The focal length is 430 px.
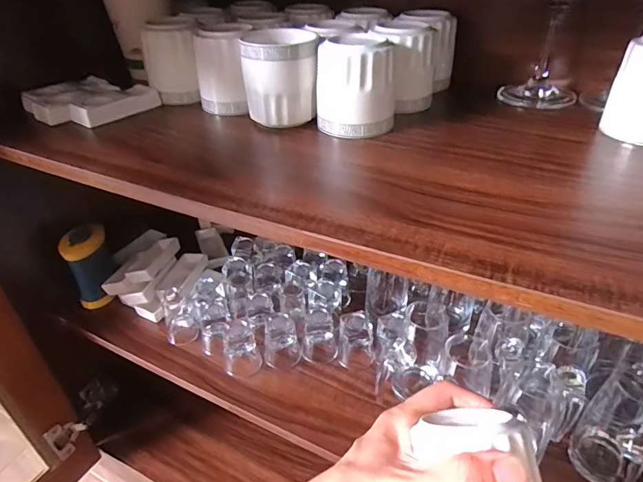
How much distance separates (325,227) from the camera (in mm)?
247

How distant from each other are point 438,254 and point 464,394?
0.10 metres

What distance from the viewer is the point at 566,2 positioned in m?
0.38

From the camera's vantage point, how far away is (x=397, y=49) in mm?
364

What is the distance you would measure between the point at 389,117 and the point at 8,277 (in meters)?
0.57

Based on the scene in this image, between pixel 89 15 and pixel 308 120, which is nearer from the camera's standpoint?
pixel 308 120

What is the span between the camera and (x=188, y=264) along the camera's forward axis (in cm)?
53.9

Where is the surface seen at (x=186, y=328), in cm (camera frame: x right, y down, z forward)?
(-15.2, 9.9, 48.7)

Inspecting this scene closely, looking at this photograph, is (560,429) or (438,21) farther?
(438,21)

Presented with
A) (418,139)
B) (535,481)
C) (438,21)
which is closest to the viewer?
(535,481)

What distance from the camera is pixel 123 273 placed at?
51.9 centimetres

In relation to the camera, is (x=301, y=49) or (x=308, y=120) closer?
(x=301, y=49)

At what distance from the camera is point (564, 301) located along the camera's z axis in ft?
0.63

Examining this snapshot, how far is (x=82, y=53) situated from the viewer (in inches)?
24.72

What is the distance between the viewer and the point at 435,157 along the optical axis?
1.053 ft

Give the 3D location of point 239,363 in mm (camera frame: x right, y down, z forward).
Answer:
(-86, 128, 454)

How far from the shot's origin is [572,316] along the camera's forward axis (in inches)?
7.63

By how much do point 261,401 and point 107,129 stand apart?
0.957 feet

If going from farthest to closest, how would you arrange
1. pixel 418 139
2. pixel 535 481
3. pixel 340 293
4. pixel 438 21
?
pixel 340 293
pixel 438 21
pixel 418 139
pixel 535 481

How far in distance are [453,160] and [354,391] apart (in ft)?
0.78

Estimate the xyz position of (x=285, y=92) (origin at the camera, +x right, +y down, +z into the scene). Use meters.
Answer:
(-0.029, -0.120, 0.351)

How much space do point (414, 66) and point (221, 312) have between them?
0.982 ft

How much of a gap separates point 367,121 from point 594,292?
207mm
